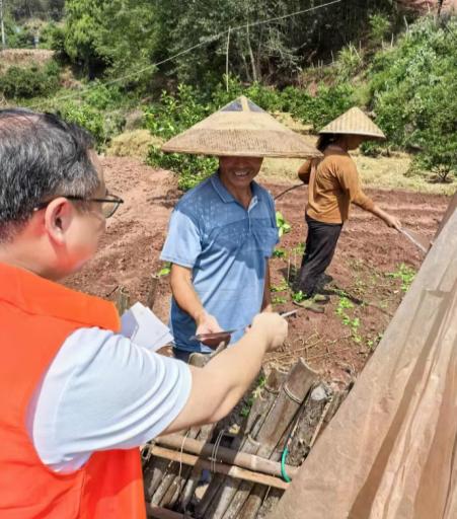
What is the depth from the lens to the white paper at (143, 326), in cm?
143.8
